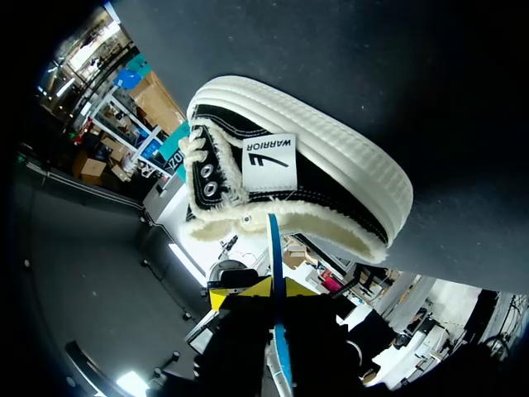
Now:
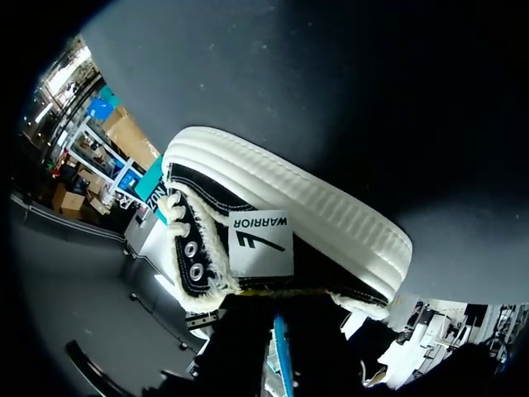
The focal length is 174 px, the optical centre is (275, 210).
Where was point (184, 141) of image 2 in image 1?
[210, 86]
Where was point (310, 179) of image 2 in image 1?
[319, 114]
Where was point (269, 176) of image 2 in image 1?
[283, 110]
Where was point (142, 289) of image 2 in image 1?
[155, 256]
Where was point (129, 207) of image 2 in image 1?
[150, 175]
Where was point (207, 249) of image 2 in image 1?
[223, 169]
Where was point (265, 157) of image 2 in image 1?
[282, 97]
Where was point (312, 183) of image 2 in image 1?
[320, 117]
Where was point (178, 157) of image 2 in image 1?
[205, 99]
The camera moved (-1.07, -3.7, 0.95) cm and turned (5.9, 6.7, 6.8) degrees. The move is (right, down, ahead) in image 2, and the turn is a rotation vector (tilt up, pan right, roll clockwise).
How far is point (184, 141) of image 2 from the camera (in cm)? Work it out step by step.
Match in image 1: (210, 86)
Lens distortion: too large to triangulate
Depth by eye: about 11.7 cm
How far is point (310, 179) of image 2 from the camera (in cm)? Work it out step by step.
Match in image 1: (319, 114)
Lens distortion: too large to triangulate
Depth by eye: about 9.9 cm
